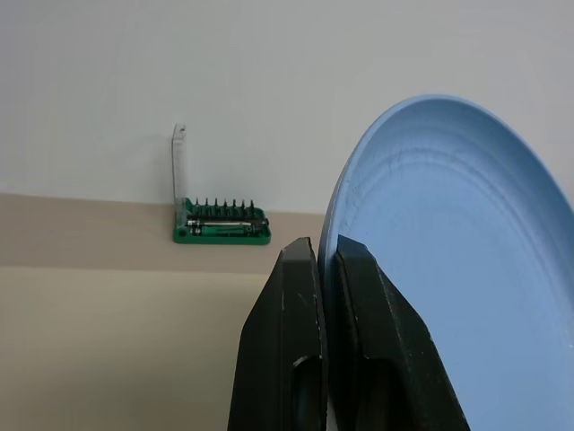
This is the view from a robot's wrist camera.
How much farther into the scene does pixel 453,316 lie than pixel 295,300, in cm? Just the number.
Answer: 7.8
How much farther into the scene does the green bit holder at pixel 221,229 lie than pixel 374,297, in cm? Just the number.
Answer: 50.1
How much farther into the scene does pixel 503,245 lie than pixel 329,258, in cm? Just the number.
Answer: 9.7
How much farther into the scene does pixel 157,163 lie than pixel 328,222, in cm? Just the number.
Answer: 51.8
